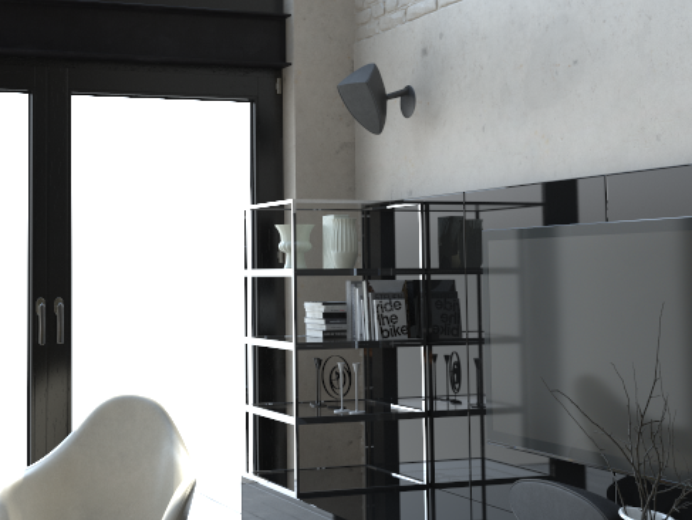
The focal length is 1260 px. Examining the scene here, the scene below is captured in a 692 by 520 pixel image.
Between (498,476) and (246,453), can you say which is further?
(246,453)

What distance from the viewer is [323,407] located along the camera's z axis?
17.6 feet

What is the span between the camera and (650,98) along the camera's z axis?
407 centimetres

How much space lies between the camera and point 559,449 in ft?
14.0

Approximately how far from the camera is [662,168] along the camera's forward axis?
3.88 m

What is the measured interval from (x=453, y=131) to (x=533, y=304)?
3.42 feet

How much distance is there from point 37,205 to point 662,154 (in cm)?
276

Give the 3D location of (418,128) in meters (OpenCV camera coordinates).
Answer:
(0.31, -0.57, 5.43)

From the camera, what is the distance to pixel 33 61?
5480 mm

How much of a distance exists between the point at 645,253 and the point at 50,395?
2.80m

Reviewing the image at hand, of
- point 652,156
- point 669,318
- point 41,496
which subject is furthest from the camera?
point 41,496

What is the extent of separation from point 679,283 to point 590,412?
0.60m

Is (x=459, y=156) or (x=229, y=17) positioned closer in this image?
(x=459, y=156)

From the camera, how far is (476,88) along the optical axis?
500 centimetres

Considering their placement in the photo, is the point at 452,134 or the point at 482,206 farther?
the point at 452,134

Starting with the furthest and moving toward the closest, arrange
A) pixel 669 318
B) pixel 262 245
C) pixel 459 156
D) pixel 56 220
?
1. pixel 262 245
2. pixel 56 220
3. pixel 459 156
4. pixel 669 318

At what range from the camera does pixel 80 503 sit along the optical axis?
4850 millimetres

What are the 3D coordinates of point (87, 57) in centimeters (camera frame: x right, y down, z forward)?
(-116, -91, 554)

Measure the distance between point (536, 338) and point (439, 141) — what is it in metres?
1.19

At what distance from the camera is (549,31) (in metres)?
4.55

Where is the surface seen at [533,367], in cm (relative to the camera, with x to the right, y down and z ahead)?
(63, 36, 440)

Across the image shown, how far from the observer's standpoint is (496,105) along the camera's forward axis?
4.87 meters

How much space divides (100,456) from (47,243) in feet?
3.52
